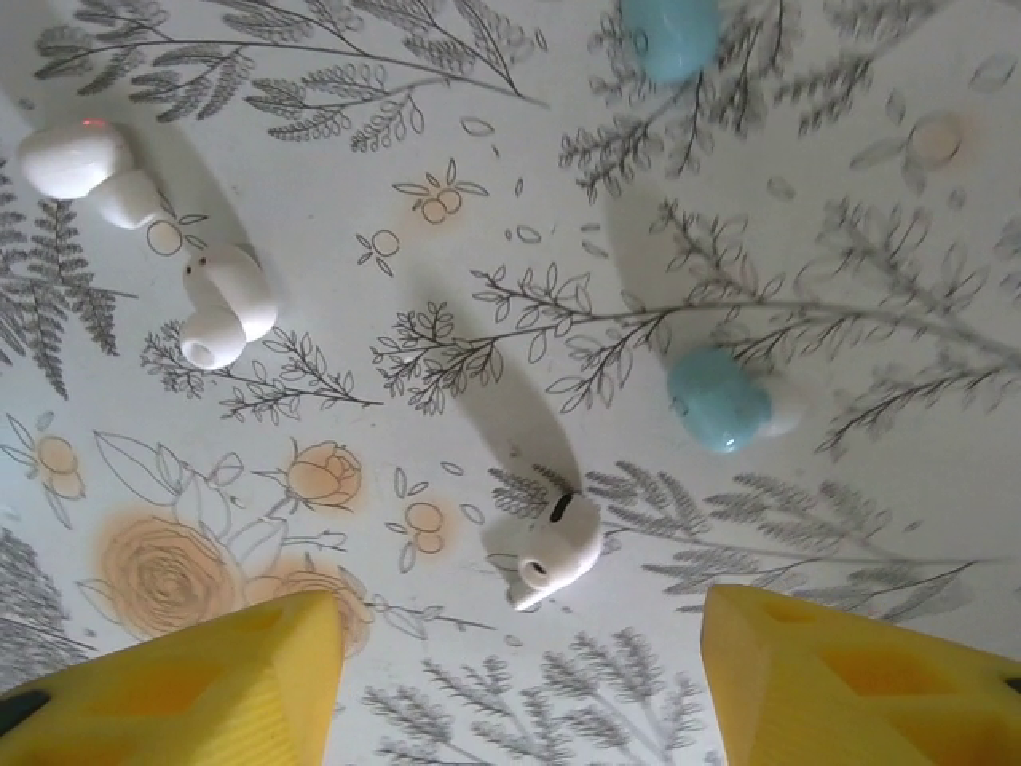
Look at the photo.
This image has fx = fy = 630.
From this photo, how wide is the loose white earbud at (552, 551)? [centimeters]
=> approx. 1.4 cm
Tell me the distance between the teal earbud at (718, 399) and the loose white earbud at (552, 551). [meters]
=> approx. 0.045 m
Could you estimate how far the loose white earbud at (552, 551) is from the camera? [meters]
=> approx. 0.127 m
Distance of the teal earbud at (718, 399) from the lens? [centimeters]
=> approx. 11.9 cm
